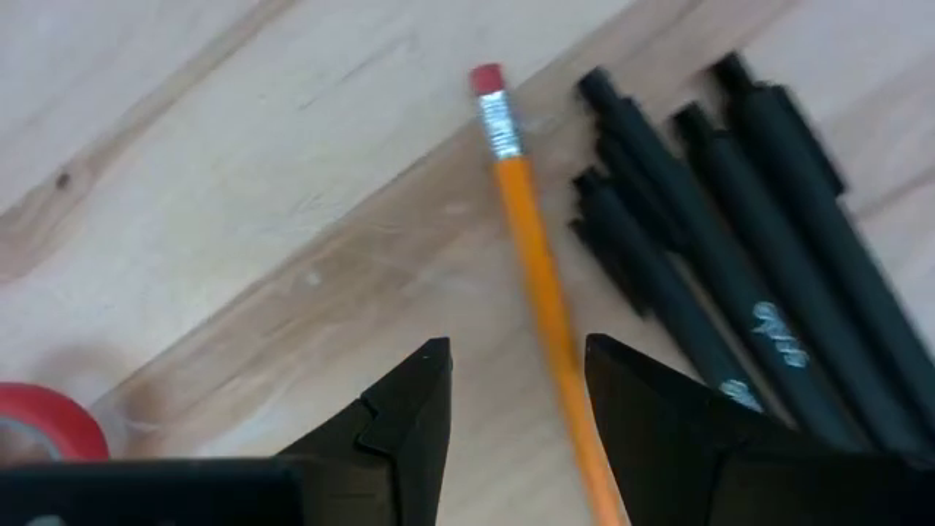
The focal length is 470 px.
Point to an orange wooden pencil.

541,278

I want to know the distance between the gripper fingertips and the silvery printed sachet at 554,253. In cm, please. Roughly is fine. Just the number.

not visible

